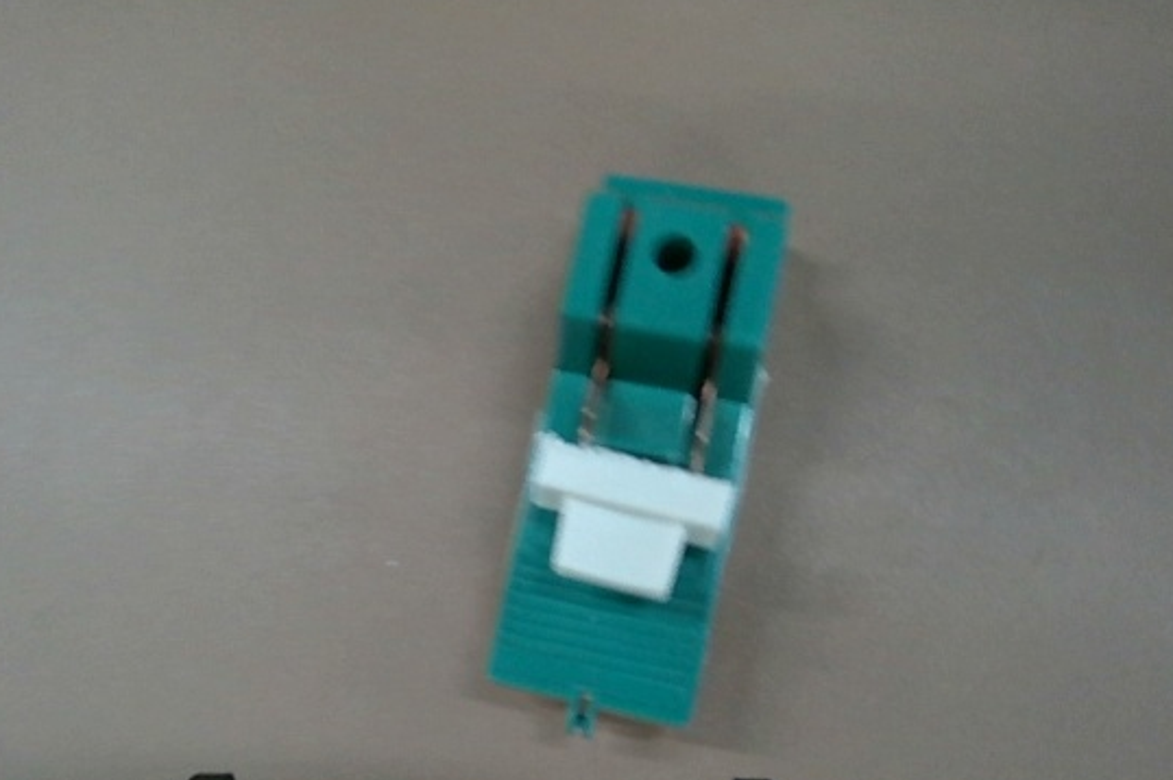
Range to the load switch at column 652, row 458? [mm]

Roughly 176 mm.

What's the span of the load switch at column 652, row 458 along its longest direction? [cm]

Roughly 11.4 cm.

